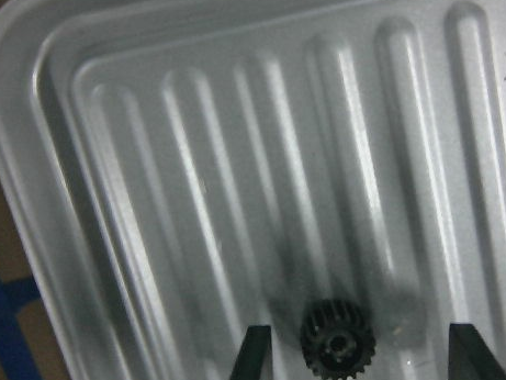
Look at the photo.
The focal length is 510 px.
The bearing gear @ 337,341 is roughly 0.021 metres across.
